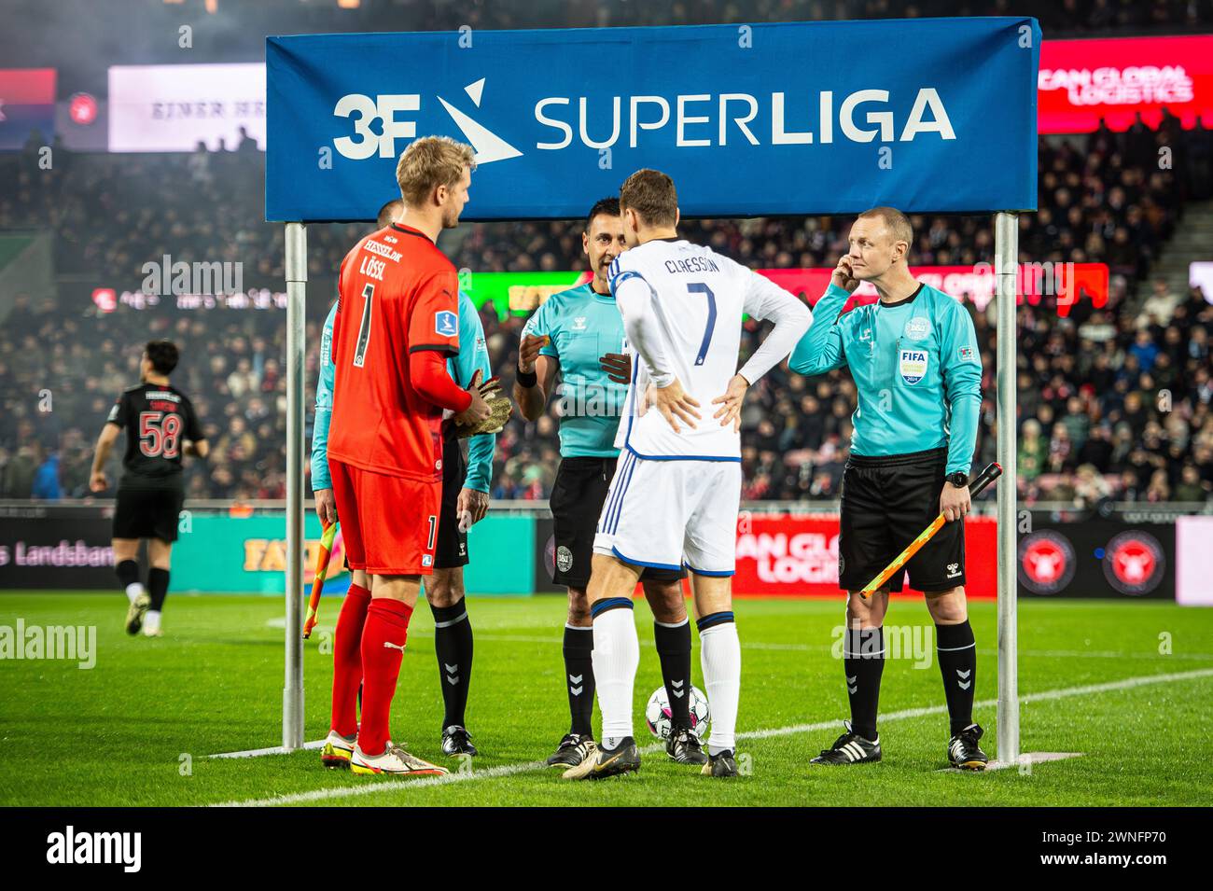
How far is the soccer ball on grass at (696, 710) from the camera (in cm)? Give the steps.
Opposite edges: (645, 713), (709, 713)
Physical size: about 29.3 cm
Apparent size = 709 - 645 = 64 px
Focal length: about 1410 px
Depth = focal length * physical size / apparent size = 1410 * 29.3 / 64 = 645.5 cm
